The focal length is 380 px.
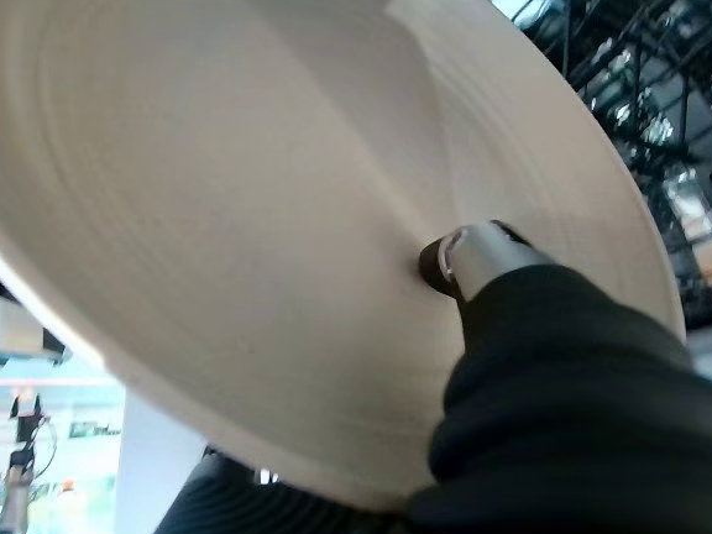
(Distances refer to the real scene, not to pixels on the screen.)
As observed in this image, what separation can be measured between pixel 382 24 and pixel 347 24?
0.014 m

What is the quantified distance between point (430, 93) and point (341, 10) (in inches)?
1.76

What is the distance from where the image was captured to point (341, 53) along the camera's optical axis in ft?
0.473

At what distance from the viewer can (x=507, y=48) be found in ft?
0.508

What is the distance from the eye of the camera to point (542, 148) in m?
0.150

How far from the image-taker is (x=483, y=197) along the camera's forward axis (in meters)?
0.146

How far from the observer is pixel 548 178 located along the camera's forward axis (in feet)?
0.488

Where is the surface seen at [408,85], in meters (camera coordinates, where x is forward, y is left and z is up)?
(0.152, -0.020, 0.071)

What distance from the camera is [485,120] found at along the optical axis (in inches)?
6.08

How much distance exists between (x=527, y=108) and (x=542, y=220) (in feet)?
0.149

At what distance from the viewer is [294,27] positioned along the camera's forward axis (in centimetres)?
13.7

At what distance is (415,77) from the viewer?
153 millimetres

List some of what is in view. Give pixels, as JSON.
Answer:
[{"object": "cream plate", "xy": [267, 225]}]

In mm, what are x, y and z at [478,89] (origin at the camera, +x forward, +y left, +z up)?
(155, -49, 70)
